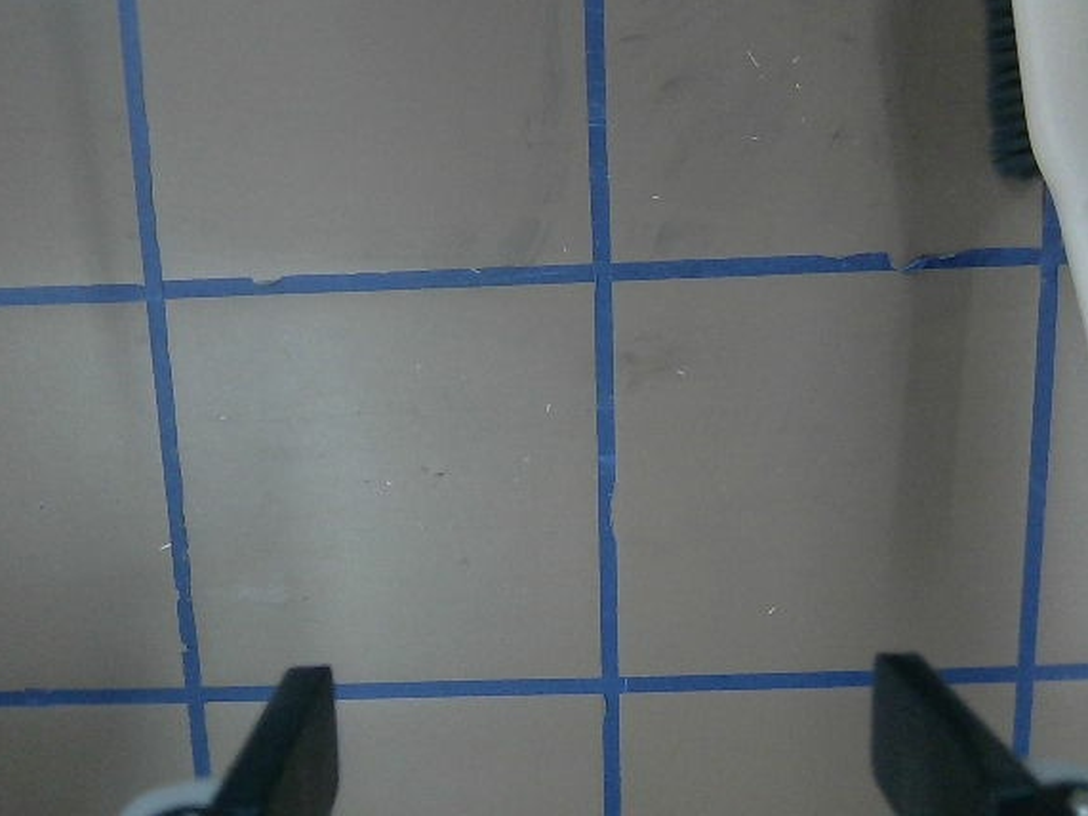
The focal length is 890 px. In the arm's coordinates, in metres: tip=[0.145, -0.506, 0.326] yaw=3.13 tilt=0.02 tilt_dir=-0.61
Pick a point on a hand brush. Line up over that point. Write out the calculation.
Hand brush: pixel (1071, 111)
Spot straight below the gripper: (569, 411)
Offset right in the image ~ 0.230 m
Offset up in the image ~ 0.143 m
Image right, in the arm's axes = (cos(yaw), sin(yaw)) = (cos(3.13), sin(3.13)) = (-1.000, 0.012)
Image up, in the arm's axes = (-sin(yaw), cos(yaw)) = (-0.012, -1.000)
Move = offset right * image right + offset up * image up = 0.230 * (-1.000, 0.012) + 0.143 * (-0.012, -1.000) = (-0.232, -0.140) m
New position = tip + move = (0.145, -0.506) + (-0.232, -0.140) = (-0.087, -0.646) m
Length of the move = sqrt((-0.232)**2 + (-0.140)**2) = 0.271 m
Lined up to begin with (within 0.02 m)? 0.271 >= 0.02, so no
